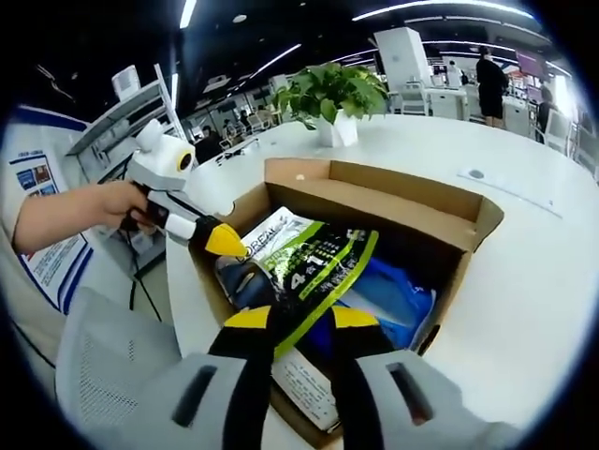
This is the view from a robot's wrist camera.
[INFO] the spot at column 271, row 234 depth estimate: 22.6 cm
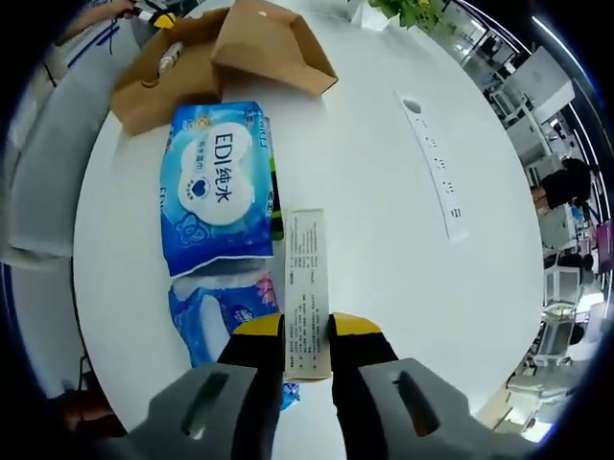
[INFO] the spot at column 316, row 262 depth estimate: 13.4 cm
